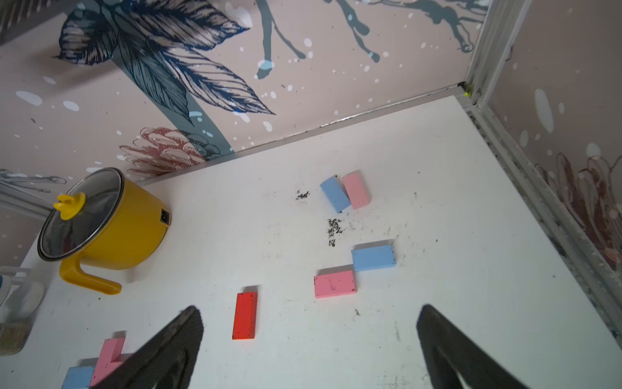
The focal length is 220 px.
What lateral offset do the fingertips have to make up to be aligned with the pink block at [335, 284], in mm? Answer in JSON. Use signs: + is right. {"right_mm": 37}
Are my fingertips within 400 mm of the red block at [247, 299]? Answer in JSON. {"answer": true}
How far must the end effector move forward until its tips are level with the pink block at [335, 284], in mm? Answer in JSON. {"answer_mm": 170}
